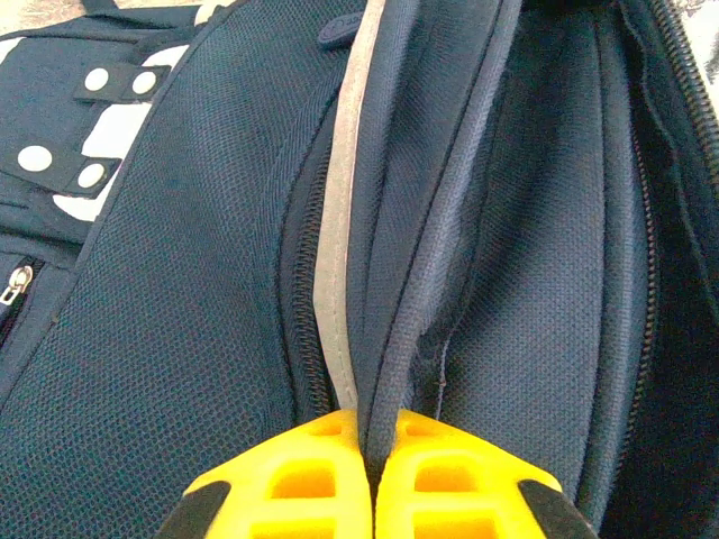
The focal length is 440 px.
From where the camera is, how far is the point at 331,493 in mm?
67

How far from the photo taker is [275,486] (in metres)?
0.070

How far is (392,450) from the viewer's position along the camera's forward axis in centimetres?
7.2

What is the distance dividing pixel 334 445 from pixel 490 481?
1.01 inches

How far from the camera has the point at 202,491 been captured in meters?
0.062

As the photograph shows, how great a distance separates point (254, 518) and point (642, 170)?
115 millimetres

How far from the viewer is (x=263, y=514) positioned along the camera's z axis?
5.8 cm

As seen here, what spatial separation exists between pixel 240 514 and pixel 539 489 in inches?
1.60

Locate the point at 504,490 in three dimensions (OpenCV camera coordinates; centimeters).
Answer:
(2.1, 3.1, 6.0)

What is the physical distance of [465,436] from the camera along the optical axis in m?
0.076

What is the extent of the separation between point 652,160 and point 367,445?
9.6 centimetres

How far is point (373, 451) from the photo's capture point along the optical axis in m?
0.072

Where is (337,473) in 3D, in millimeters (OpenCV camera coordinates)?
(-3, 31, 67)

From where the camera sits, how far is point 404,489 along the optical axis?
0.203ft

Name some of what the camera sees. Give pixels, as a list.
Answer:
- backpack (169, 337)
